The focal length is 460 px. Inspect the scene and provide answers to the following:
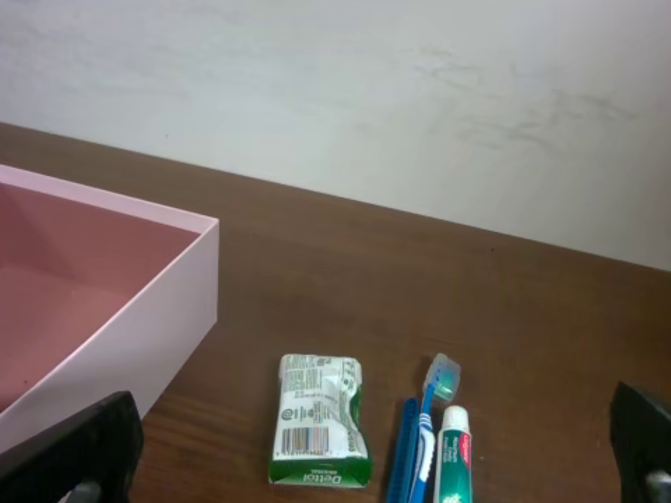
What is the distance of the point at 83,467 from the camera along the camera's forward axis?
7.8 cm

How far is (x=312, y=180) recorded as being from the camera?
63.5 cm

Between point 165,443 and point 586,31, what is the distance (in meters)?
0.566

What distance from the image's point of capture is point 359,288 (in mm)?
448

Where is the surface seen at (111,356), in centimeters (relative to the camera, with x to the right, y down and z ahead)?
(-10.8, 5.1, 22.4)

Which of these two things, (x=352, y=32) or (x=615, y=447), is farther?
(x=352, y=32)

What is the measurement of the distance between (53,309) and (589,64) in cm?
58.8

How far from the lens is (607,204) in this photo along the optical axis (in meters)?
0.573

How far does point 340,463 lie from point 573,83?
49.7 cm

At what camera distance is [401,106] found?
1.852 ft

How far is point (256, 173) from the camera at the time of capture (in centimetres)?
64.6

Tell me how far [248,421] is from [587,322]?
0.360m

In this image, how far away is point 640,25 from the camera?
0.476 meters

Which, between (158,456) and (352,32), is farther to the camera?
(352,32)

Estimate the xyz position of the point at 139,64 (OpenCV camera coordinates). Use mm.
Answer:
(-256, -244, 602)

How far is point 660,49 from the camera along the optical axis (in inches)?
18.97

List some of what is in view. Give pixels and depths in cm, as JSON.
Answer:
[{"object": "toothbrush", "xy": [425, 418], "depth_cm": 30.0}, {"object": "green soap packet", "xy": [320, 418], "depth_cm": 26.0}, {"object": "toothpaste tube", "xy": [453, 454], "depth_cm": 26.7}]

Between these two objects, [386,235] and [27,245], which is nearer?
[27,245]
